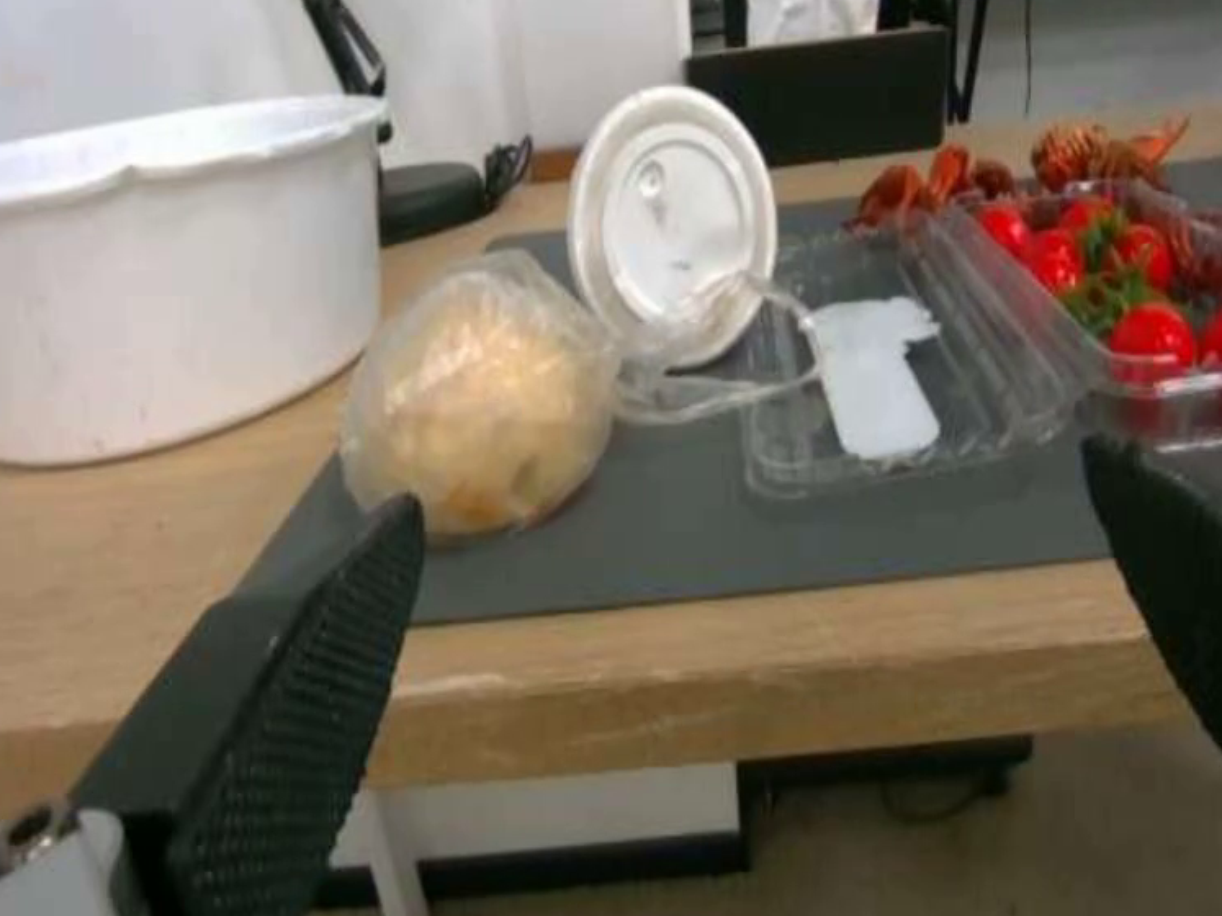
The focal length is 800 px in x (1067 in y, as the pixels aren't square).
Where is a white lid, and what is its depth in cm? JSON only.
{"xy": [674, 198], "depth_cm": 33.2}
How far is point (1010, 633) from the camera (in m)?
0.20
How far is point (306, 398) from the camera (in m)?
0.38
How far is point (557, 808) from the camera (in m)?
1.07
